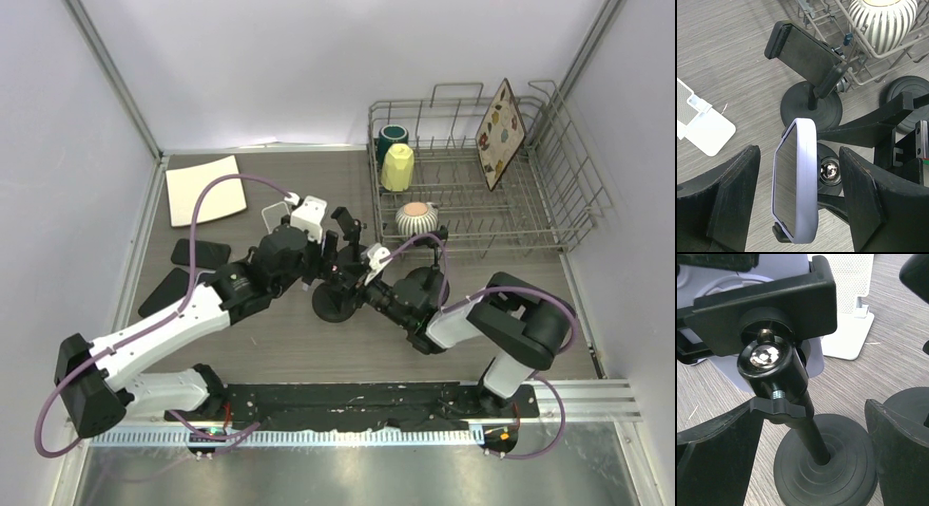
How much distance lies between the point at x=825, y=311 and the stand near x=808, y=430, point to point, in cm? Number only.
9
How much farther from the viewer is the point at x=903, y=406 than the point at x=903, y=460, in cm? Number only.
14
Now determine: the point at x=834, y=373 or the point at x=718, y=342, which is farther from the camera?
point at x=834, y=373
which is deeper the stand near x=808, y=430 or the point at x=719, y=489
stand near x=808, y=430
So how far away from us is the point at x=825, y=311 in this picture, in cm? Number only.
10
I'm wondering how far the point at x=903, y=460 is from the point at x=718, y=342. In cm, please. Number only.
10
Can you estimate how far the point at x=771, y=278 is from the point at x=719, y=489, in cm? Number only.
9
Could you estimate how far the point at x=771, y=278 is from the camera, in cm? Number only.
9
